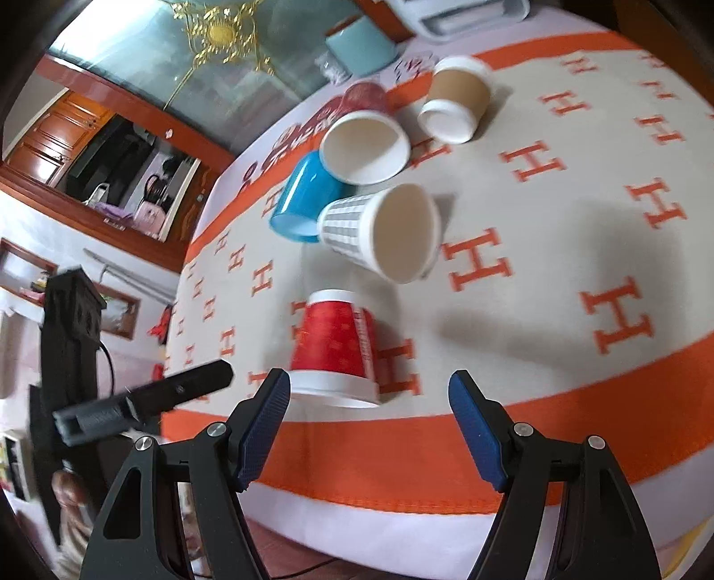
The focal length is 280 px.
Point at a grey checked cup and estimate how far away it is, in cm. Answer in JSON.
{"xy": [379, 232], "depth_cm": 18.0}
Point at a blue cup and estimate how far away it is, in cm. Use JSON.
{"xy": [303, 196], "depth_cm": 27.3}
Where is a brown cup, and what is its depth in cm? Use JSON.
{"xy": [454, 103], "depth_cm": 19.7}
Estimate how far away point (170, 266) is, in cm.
126.4
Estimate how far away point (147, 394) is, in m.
0.110
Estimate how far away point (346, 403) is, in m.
0.217
